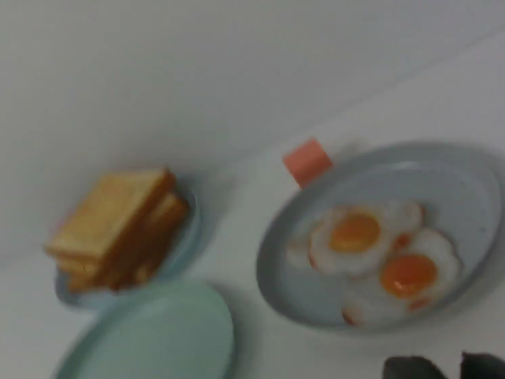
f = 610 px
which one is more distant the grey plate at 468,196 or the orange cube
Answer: orange cube
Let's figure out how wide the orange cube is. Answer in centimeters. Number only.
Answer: 3.4
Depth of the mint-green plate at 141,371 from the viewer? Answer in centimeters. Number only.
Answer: 52.3
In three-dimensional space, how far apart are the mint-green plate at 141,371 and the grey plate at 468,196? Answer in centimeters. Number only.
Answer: 29.3
